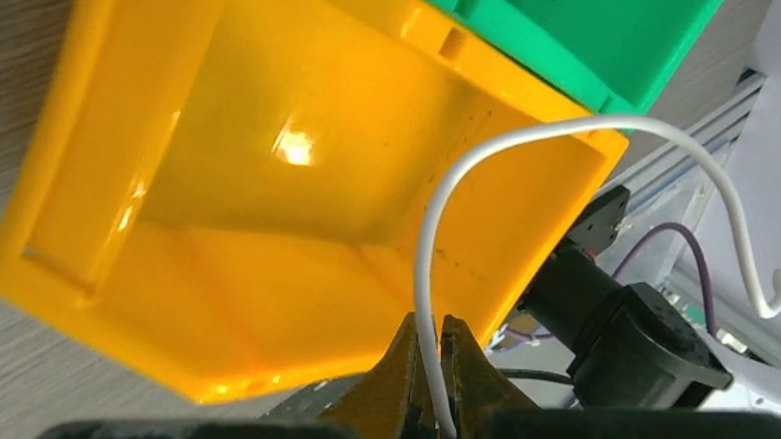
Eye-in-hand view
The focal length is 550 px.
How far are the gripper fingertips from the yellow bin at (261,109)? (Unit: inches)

4.1 inches, roughly.

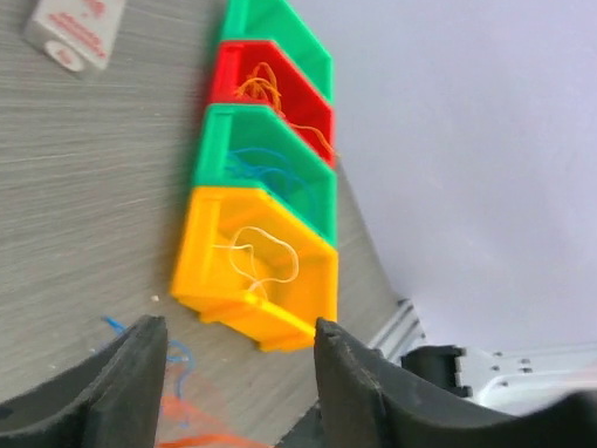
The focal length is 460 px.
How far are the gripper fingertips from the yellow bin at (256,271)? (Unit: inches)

15.2 inches, roughly.

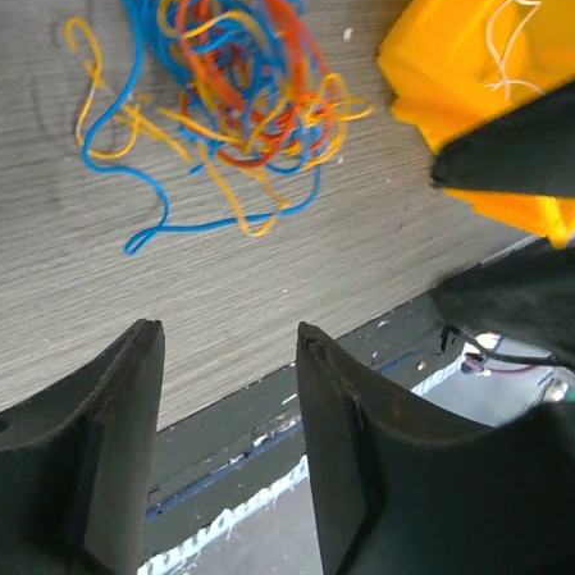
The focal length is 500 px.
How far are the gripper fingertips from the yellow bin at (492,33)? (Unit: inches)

10.4 inches, roughly.

